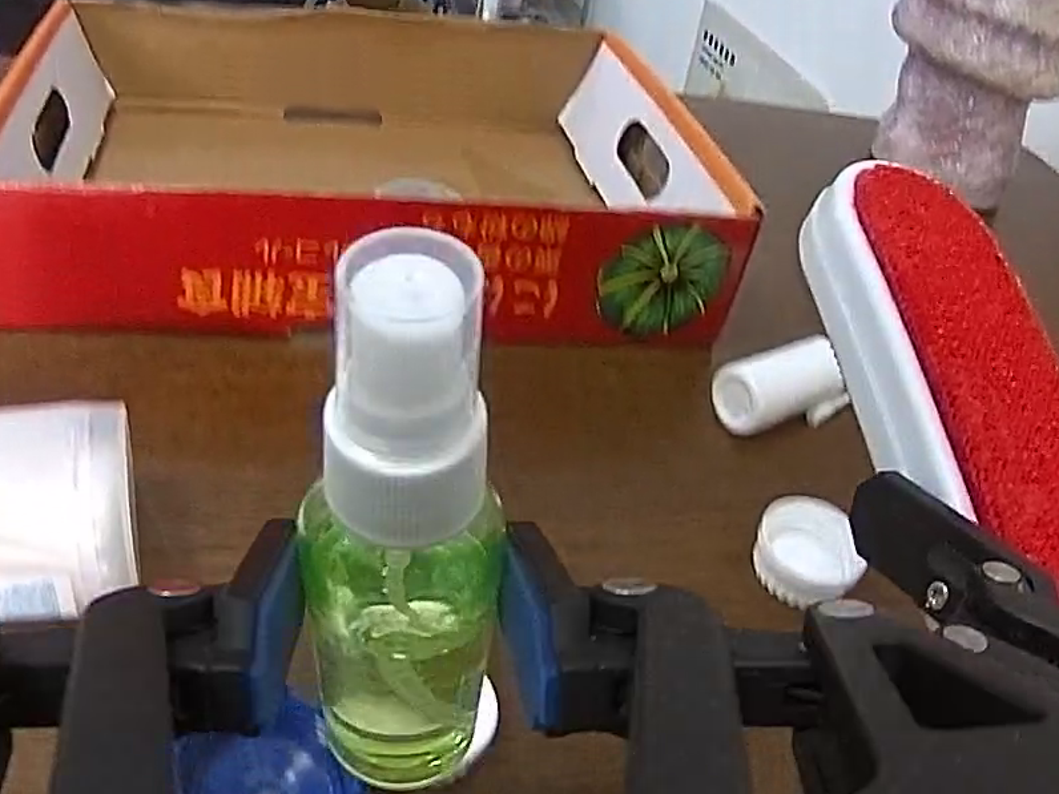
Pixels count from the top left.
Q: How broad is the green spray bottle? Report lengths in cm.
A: Approximately 2.6 centimeters.
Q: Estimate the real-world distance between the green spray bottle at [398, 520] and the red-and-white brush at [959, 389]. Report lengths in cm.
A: Roughly 13.2 centimeters.
